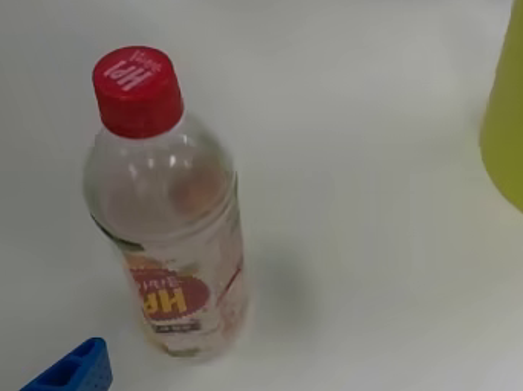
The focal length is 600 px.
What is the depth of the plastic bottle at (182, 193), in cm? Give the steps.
Actual size ~ 6.1 cm
Opposite edges: (104, 233), (233, 169)
Size in the image = sqrt((233 - 104)**2 + (233 - 169)**2) = 144 px
Distance = focal length * actual size / size in the image = 600 * 6.1 / 144 = 25.4 cm
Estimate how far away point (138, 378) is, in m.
0.358
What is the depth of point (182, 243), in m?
0.262
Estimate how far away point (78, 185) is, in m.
0.439
